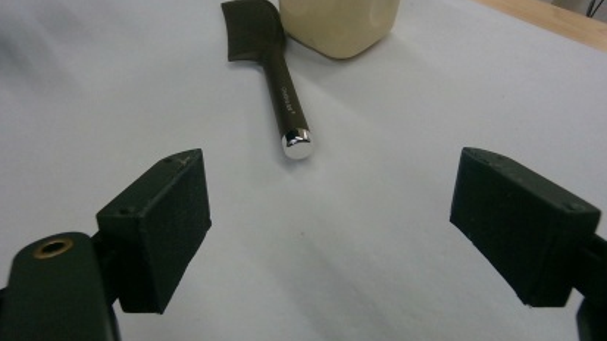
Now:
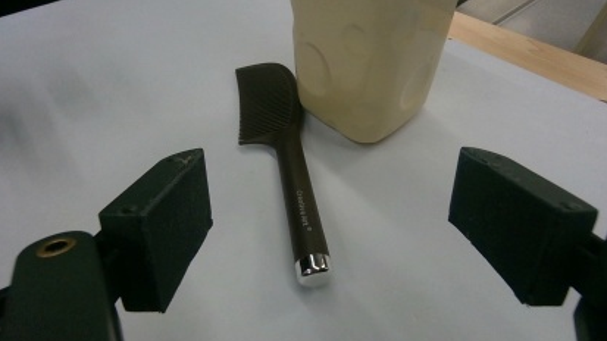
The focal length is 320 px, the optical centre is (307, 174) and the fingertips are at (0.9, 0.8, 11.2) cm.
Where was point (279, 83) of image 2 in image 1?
[263, 12]
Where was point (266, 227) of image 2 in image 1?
[256, 122]
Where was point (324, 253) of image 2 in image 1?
[306, 129]
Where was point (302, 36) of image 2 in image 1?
out of view
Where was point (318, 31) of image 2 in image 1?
out of view
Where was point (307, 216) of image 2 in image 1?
[291, 104]
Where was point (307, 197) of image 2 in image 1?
[291, 92]
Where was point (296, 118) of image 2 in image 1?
[279, 39]
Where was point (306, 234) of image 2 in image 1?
[290, 116]
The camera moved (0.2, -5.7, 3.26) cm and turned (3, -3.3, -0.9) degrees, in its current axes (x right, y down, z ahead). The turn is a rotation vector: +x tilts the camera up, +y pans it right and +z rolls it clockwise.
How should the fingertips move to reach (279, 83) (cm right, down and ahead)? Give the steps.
In image 1: (263, 12)
Lens distortion: small
Without the rotation = (263, 12) rotated by (-3, 3.3, 0.9) degrees = (285, 33)
Disparity in y = 33 - 83 = -50 px
Pixels from centre = 33 - 174 = -141 px
Depth = (focal length * move down - pixels from centre * move ahead) / disparity = (320 * (-5.7) - (-141) * 3.26) / (-50) = (-1824 - (-459.66)) / (-50) = -1364.34 / (-50) = 27.3 cm
Right of the camera = (x - centre x) * depth / focal length = (279 - 307) * 27.3 / 320 = -2.4 cm
Down from the camera = (y - centre y) * depth / focal length = (83 - 174) * 27.3 / 320 = -7.8 cm
From the fingertips = (right, down, depth) - fingertips = (-2.4, -7.8, 27.3) - (0.9, 0.8, 11.2) = (-3.3, -8.6, 16.1) cm
Would the fingertips close on that exact spot? no
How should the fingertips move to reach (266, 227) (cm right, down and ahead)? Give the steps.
In image 1: (256, 122)
Lens distortion: small
Without the rotation = (256, 122) rotated by (-3, 3.3, 0.9) degrees = (276, 139)
Disparity in y = 139 - 227 = -88 px
Pixels from centre = 139 - 174 = -35 px
Depth = (focal length * move down - pixels from centre * move ahead) / disparity = (320 * (-5.7) - (-35) * 3.26) / (-88) = (-1824 - (-114.1)) / (-88) = -1709.9 / (-88) = 19.4 cm
Right of the camera = (x - centre x) * depth / focal length = (266 - 307) * 19.4 / 320 = -2.5 cm
Down from the camera = (y - centre y) * depth / focal length = (227 - 174) * 19.4 / 320 = 3.2 cm
From the fingertips = (right, down, depth) - fingertips = (-2.5, 3.2, 19.4) - (0.9, 0.8, 11.2) = (-3.4, 2.4, 8.2) cm
Would the fingertips close on that exact spot? no
